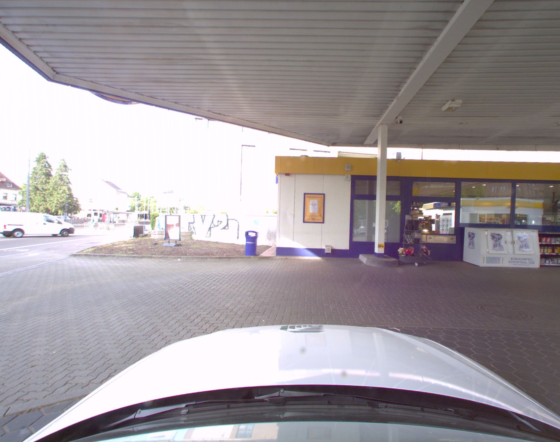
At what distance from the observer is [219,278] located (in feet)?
21.9

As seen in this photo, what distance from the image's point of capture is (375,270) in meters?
7.19

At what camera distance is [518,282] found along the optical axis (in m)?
6.02

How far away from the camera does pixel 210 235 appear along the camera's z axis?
17.8m

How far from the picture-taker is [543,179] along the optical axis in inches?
331

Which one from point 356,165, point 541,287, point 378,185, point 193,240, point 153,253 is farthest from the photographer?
point 193,240

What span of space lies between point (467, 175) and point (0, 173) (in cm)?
10741

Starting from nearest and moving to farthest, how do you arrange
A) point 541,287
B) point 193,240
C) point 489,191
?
point 541,287 < point 489,191 < point 193,240

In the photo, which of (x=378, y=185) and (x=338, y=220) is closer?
(x=378, y=185)

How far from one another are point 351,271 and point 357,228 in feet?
8.08

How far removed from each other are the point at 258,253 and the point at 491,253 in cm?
791

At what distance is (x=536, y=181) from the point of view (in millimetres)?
8505

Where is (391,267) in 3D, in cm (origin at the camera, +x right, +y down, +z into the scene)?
(329, 135, 740)

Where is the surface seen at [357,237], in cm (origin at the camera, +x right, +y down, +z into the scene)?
(281, 58, 922)

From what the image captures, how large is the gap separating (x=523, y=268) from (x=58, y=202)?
3300 inches

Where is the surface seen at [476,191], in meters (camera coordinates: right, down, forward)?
(9.27, -1.37, 11.69)

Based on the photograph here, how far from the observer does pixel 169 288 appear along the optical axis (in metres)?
5.96

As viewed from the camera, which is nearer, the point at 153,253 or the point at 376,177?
the point at 376,177

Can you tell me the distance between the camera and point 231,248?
12.3m

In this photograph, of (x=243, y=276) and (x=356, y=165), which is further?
(x=356, y=165)

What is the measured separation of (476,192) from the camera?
475 inches

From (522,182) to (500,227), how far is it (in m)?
1.78

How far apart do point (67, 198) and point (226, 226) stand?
71498 mm
